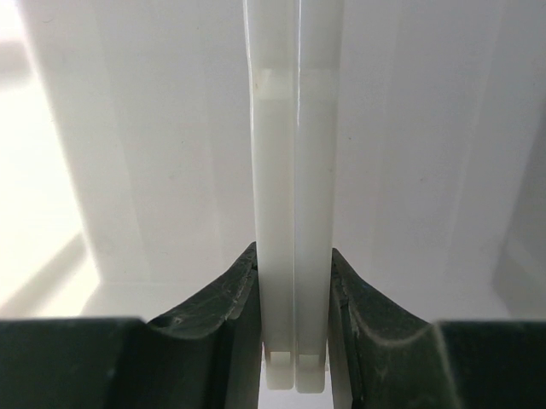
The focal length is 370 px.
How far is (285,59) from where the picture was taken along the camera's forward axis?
0.245 feet

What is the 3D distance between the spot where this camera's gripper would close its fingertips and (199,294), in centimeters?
6.1

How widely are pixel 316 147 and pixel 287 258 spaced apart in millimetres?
31

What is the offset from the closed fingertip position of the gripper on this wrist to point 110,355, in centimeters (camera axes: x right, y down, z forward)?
(-2.4, -0.6, -11.5)

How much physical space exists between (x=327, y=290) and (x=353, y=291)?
0.013 meters

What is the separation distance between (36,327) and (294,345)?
0.090m

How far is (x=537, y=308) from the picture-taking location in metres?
0.186

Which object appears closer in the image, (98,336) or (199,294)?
(98,336)

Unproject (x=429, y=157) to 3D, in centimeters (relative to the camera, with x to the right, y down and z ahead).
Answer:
(7.3, -2.2, 16.6)

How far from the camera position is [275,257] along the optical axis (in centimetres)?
9.7

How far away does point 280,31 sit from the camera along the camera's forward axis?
7.3cm

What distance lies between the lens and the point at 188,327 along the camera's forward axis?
70mm

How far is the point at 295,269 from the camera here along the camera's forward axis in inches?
3.94

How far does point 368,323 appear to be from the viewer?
0.072 metres

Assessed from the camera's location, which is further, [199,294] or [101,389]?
[199,294]

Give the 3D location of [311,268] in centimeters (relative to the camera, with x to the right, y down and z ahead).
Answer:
(1.1, 1.7, 9.9)

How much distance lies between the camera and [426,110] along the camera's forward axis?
0.518ft

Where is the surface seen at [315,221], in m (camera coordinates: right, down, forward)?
(0.011, 0.004, 0.091)

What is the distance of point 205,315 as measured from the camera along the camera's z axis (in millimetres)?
79

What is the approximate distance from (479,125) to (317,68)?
117 mm
